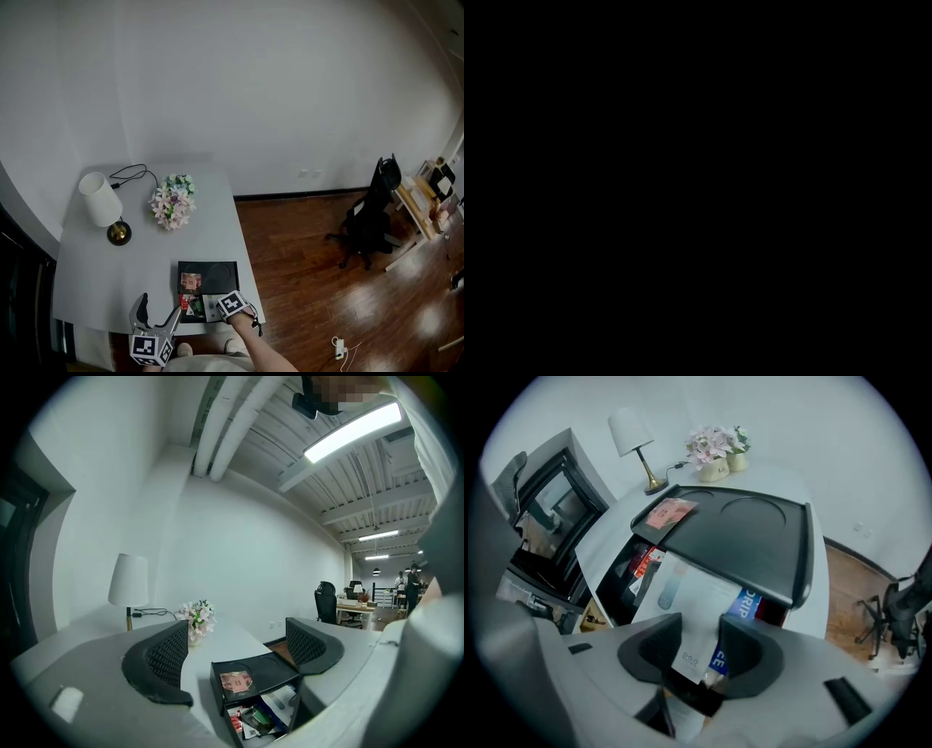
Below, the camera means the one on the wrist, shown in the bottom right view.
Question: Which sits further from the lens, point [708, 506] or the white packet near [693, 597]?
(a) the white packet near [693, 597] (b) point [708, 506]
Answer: (b) point [708, 506]

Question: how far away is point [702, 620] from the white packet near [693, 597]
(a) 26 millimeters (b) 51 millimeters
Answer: (a) 26 millimeters

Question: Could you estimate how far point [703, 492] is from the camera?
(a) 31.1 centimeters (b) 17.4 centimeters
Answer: (b) 17.4 centimeters

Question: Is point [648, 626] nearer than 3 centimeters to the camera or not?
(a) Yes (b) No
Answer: (b) No

